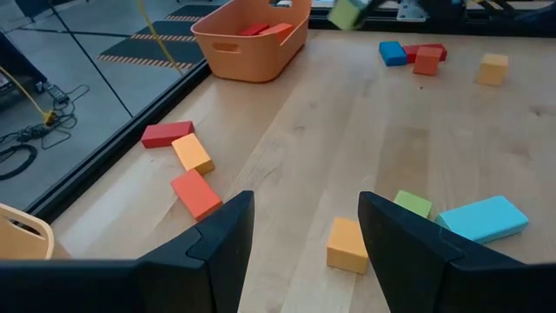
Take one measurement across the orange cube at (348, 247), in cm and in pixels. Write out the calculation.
True size ~ 3.8 cm
Opposite edges: (343, 269), (355, 221)
Size in the image = sqrt((355 - 343)**2 + (269 - 221)**2) = 49 px
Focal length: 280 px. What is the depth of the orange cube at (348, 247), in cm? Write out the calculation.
Distance from the camera = focal length * true size / size in the image = 280 * 3.8 / 49 = 21.7 cm
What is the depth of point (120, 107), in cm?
205.6
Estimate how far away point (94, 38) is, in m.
3.173
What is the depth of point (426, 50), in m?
0.398
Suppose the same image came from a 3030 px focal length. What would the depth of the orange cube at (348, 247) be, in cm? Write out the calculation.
Distance from the camera = focal length * true size / size in the image = 3030 * 3.8 / 49 = 235.0 cm
